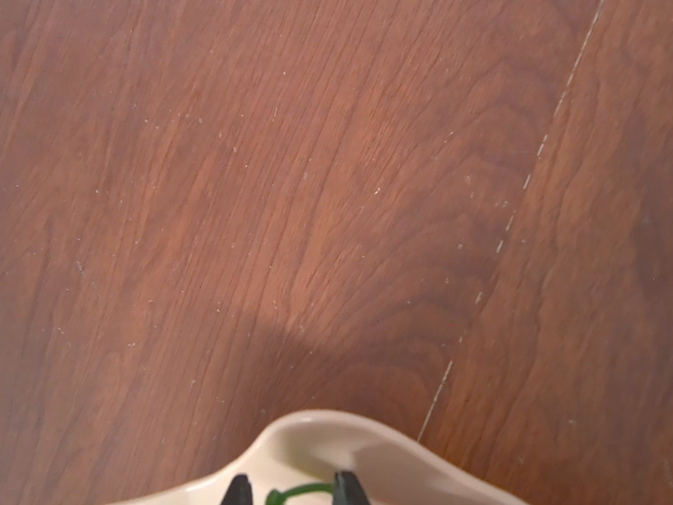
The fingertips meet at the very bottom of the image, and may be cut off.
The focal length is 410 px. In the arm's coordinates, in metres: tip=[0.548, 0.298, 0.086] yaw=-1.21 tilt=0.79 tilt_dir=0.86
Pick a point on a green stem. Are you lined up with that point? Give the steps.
Green stem: pixel (277, 498)
Going straight down, the gripper lands at: (306, 483)
Offset right in the image ≈ -0.009 m
Offset up in the image ≈ -0.004 m
Image right, in the arm's axes = (cos(yaw), sin(yaw)) = (cos(-1.21), sin(-1.21)) = (0.353, -0.936)
Image up, in the arm's axes = (-sin(yaw), cos(yaw)) = (0.936, 0.353)
Move = offset right × image right + offset up × image up = -0.009 × (0.353, -0.936) + (-0.004) × (0.936, 0.353) = (-0.007, 0.007) m
New position = tip + move = (0.548, 0.298) + (-0.007, 0.007) = (0.541, 0.305) m
Length of the move = √((-0.007)² + 0.007²) = 0.010 m
Lined up (within 0.02 m)? 0.010 < 0.02, so yes
